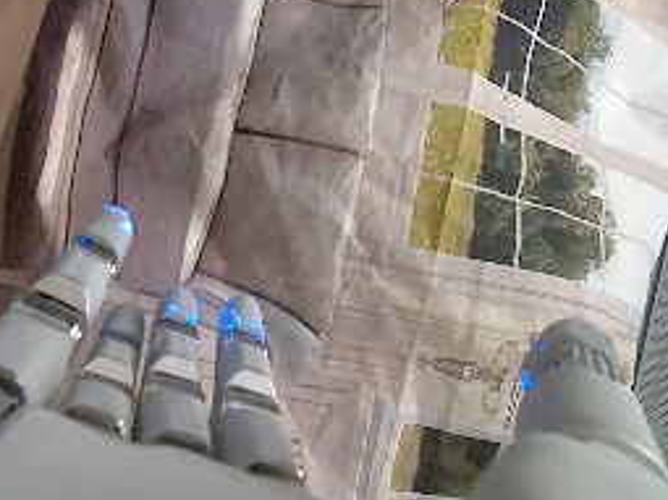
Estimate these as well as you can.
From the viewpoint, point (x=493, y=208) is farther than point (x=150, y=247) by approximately 101 mm.
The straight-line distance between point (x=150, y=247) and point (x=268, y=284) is 138 mm.
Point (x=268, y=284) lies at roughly 655 mm from the camera.
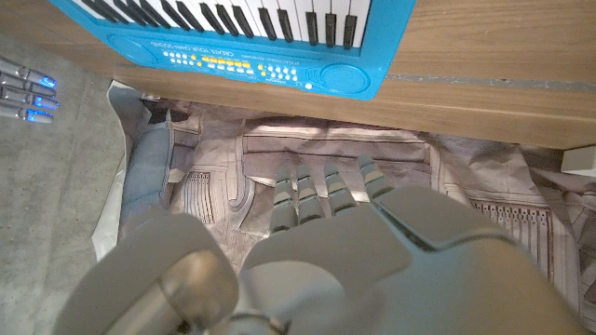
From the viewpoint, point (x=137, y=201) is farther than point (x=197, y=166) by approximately 130 mm.
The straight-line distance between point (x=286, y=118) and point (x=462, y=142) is 479 mm.
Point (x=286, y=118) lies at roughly 666 mm from the camera.
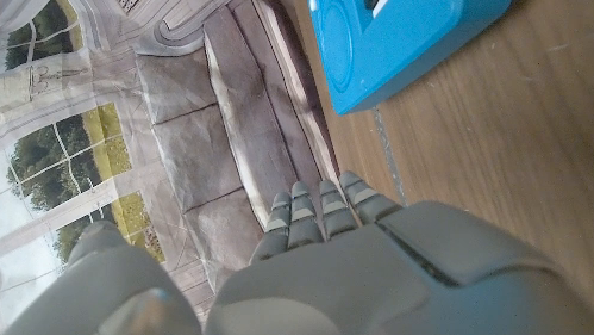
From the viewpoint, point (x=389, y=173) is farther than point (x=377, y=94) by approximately 103 mm.
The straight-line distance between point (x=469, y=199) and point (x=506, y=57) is 80 mm.
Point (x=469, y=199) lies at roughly 177 mm from the camera.
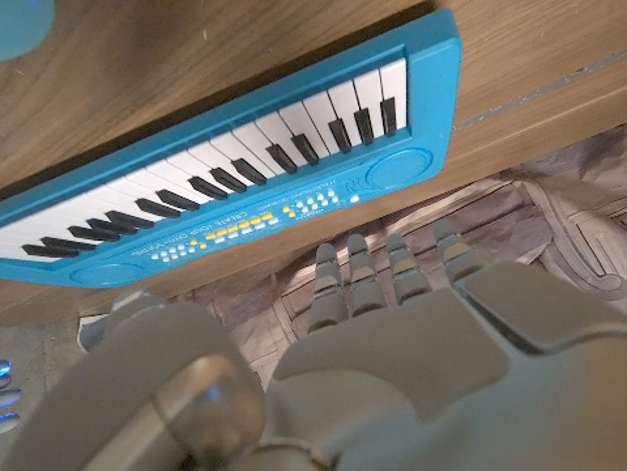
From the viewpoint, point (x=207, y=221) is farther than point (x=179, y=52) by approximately 116 mm.
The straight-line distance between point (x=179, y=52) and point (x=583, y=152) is 634 mm.
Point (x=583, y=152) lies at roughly 475 mm from the camera.
